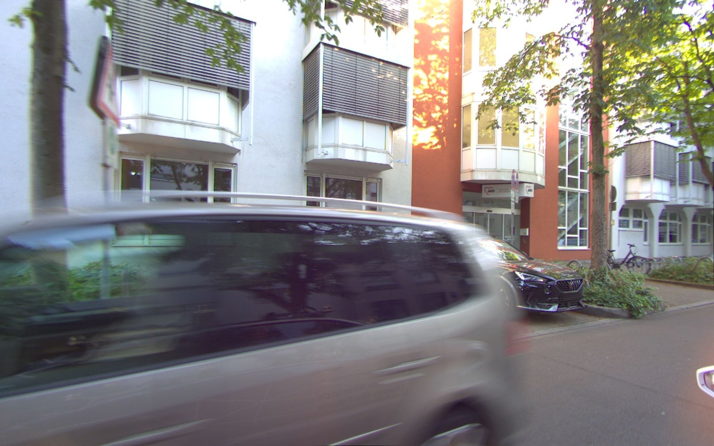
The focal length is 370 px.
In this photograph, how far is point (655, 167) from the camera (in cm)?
1966

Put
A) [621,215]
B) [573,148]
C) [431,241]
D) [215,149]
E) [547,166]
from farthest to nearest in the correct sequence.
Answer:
[621,215], [573,148], [547,166], [215,149], [431,241]

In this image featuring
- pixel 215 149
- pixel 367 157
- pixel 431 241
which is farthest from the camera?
pixel 367 157

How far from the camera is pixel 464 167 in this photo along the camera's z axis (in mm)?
14087

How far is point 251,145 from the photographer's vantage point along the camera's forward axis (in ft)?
33.2

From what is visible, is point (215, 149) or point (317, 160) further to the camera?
point (317, 160)

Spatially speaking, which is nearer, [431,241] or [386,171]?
[431,241]

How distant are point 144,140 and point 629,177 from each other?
22685 millimetres

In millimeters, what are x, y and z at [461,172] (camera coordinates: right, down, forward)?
(3956, -1988, 14216)

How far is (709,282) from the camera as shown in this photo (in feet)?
37.2

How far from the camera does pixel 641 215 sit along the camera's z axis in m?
22.0

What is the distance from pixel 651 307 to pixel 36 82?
1077cm

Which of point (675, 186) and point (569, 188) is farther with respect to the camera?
point (675, 186)

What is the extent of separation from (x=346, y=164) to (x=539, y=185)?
9469mm

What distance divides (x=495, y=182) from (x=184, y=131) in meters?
11.4

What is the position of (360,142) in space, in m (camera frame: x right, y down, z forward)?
(0.04, -2.31, 10.56)

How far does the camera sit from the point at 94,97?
10.5 ft

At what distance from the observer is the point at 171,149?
913 cm

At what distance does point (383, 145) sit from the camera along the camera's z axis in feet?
35.8

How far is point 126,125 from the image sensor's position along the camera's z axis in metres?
7.81

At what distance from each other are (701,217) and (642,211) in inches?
373

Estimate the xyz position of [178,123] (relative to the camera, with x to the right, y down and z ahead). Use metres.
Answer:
(-4.04, -2.19, 8.15)

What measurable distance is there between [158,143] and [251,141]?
7.42 feet
